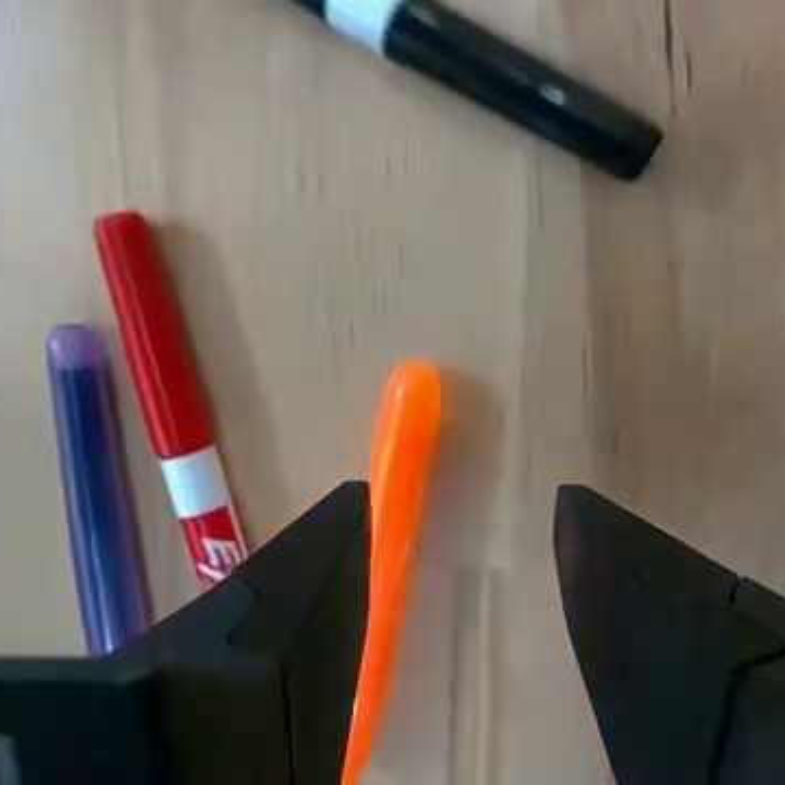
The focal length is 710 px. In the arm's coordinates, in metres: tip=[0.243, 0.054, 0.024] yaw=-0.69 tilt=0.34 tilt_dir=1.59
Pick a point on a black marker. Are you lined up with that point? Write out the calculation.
Black marker: at (493, 77)
Where the gripper would land: (493, 493)
Offset right in the picture: about 0.001 m
Offset up in the picture: about 0.070 m
Picture right, in the arm's axes = (cos(yaw), sin(yaw)) = (cos(-0.69), sin(-0.69)) = (0.771, -0.637)
Picture up, in the arm's axes = (-sin(yaw), cos(yaw)) = (0.637, 0.771)
Move = offset right * picture right + offset up * picture up = 0.001 * (0.771, -0.637) + 0.070 * (0.637, 0.771) = (0.045, 0.053) m
Target = tip + move = (0.243, 0.054) + (0.045, 0.053) = (0.288, 0.107) m
Length of the move = sqrt(0.045^2 + 0.053^2) = 0.070 m
Lined up (within 0.02 m)? 0.070 >= 0.02, so no
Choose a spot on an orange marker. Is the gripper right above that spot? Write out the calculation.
Orange marker: at (395, 524)
Where the gripper would land: (493, 493)
Offset right in the picture: about -0.018 m
Offset up in the picture: about -0.005 m
Picture right, in the arm's axes = (cos(yaw), sin(yaw)) = (cos(-0.69), sin(-0.69)) = (0.771, -0.637)
Picture up, in the arm's axes = (-sin(yaw), cos(yaw)) = (0.637, 0.771)
Move = offset right * picture right + offset up * picture up = -0.018 * (0.771, -0.637) + (-0.005) * (0.637, 0.771) = (-0.017, 0.008) m
Target = tip + move = (0.243, 0.054) + (-0.017, 0.008) = (0.226, 0.062) m
Length of the move = sqrt((-0.017)^2 + 0.008^2) = 0.019 m
Lined up (within 0.02 m)? 0.019 < 0.02, so yes
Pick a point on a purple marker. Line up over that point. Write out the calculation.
Purple marker: at (97, 467)
Where the gripper would land: (493, 493)
Offset right in the picture: about -0.079 m
Offset up in the picture: about 0.003 m
Picture right, in the arm's axes = (cos(yaw), sin(yaw)) = (cos(-0.69), sin(-0.69)) = (0.771, -0.637)
Picture up, in the arm's axes = (-sin(yaw), cos(yaw)) = (0.637, 0.771)
Move = offset right * picture right + offset up * picture up = -0.079 * (0.771, -0.637) + 0.003 * (0.637, 0.771) = (-0.059, 0.053) m
Target = tip + move = (0.243, 0.054) + (-0.059, 0.053) = (0.184, 0.107) m
Length of the move = sqrt((-0.059)^2 + 0.053^2) = 0.079 m
Lined up to begin with (within 0.02 m)? 0.079 >= 0.02, so no
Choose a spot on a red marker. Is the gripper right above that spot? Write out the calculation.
Red marker: at (162, 380)
Where the gripper would land: (493, 493)
Offset right in the picture: about -0.061 m
Offset up in the picture: about 0.021 m
Picture right, in the arm's axes = (cos(yaw), sin(yaw)) = (cos(-0.69), sin(-0.69)) = (0.771, -0.637)
Picture up, in the arm's axes = (-sin(yaw), cos(yaw)) = (0.637, 0.771)
Move = offset right * picture right + offset up * picture up = -0.061 * (0.771, -0.637) + 0.021 * (0.637, 0.771) = (-0.034, 0.055) m
Target = tip + move = (0.243, 0.054) + (-0.034, 0.055) = (0.209, 0.109) m
Length of the move = sqrt((-0.034)^2 + 0.055^2) = 0.065 m
Lined up (within 0.02 m)? 0.065 >= 0.02, so no
